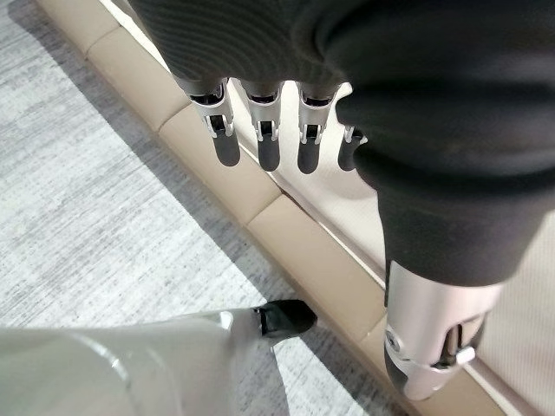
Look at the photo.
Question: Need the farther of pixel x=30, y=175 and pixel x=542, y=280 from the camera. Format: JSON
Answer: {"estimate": "pixel x=30, y=175"}

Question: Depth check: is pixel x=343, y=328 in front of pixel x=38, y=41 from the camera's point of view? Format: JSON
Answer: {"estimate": true}

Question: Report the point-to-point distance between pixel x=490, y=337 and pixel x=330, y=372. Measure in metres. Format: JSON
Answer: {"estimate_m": 0.346}

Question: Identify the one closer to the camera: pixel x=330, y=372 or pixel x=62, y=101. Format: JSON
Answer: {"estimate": "pixel x=330, y=372"}

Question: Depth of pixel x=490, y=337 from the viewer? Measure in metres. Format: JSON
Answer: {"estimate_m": 0.283}

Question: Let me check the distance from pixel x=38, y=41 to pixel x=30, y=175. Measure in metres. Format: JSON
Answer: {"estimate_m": 0.456}

